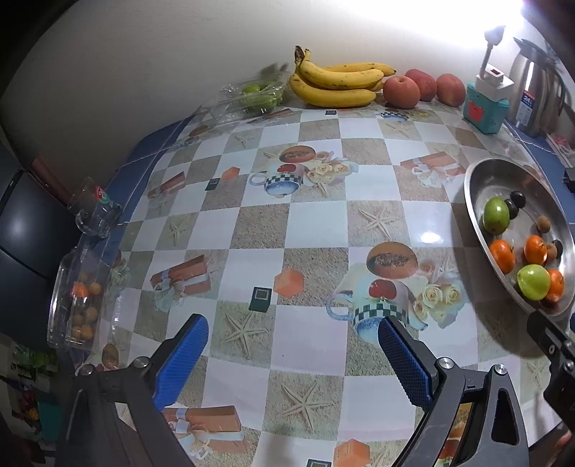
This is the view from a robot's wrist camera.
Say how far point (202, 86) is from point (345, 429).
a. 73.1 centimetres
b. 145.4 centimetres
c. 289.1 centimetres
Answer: a
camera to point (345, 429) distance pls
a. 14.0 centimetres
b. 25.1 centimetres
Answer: a
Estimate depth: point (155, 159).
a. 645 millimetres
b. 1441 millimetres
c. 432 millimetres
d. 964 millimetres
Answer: c
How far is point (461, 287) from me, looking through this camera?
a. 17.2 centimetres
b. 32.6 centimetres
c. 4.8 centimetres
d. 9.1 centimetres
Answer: a
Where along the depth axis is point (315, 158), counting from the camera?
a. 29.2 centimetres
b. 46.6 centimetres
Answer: a
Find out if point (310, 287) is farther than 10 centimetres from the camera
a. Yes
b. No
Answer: a
